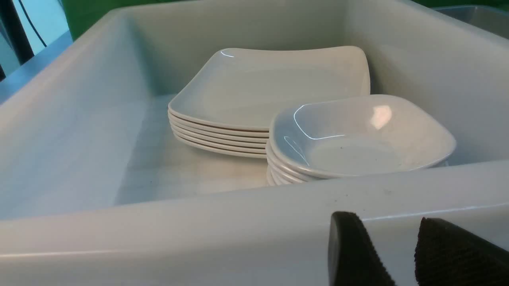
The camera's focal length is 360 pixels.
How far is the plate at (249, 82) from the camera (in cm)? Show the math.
Actual size ≈ 23.3 cm
Edges: (181, 91), (370, 87)
Size in pixels = √((370 - 181)² + (91 - 87)²) = 189 px
Depth = focal length · actual size / size in pixels = 360 · 23.3 / 189 = 44.4 cm
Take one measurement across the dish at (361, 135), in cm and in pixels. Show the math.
Actual size ≈ 11.9 cm
Edges: (270, 144), (444, 127)
Size in pixels = √((444 - 270)² + (144 - 127)²) = 175 px
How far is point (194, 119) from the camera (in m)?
0.386
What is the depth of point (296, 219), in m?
0.142
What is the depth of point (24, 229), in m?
0.145
